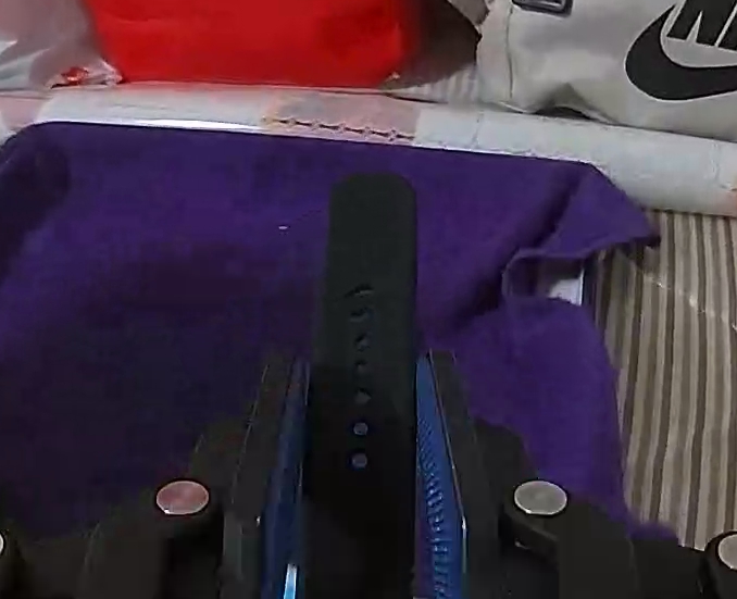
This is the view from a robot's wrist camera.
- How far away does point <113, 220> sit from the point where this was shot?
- 36 cm.
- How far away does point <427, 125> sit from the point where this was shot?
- 33 cm.
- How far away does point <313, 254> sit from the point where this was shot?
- 33 cm.
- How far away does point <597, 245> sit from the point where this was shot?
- 27 cm.
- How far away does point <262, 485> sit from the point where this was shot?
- 8 cm.
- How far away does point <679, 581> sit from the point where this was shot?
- 7 cm.
